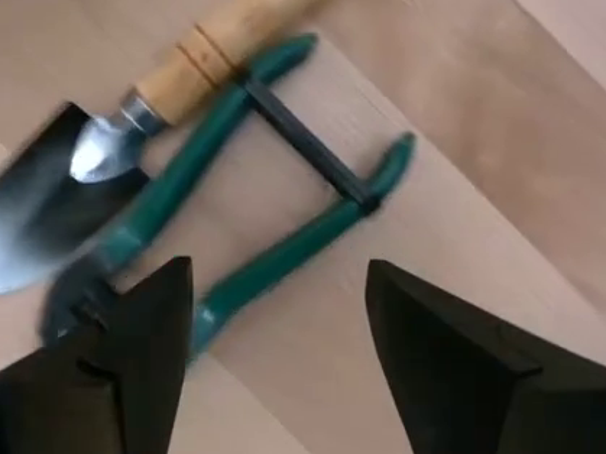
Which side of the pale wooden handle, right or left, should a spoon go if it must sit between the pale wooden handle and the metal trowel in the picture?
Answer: left
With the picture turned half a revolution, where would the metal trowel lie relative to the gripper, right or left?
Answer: right
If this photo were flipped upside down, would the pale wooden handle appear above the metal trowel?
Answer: no
